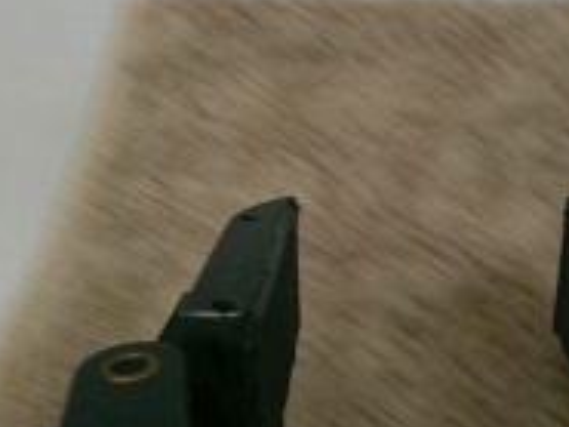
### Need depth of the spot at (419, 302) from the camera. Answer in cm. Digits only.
15.2

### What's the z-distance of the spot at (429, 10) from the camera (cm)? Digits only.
19.9

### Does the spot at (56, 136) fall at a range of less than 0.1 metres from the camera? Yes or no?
no

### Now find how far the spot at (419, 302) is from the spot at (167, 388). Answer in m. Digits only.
0.097

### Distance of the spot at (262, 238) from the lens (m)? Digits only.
0.091

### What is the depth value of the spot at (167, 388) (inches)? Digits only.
2.6

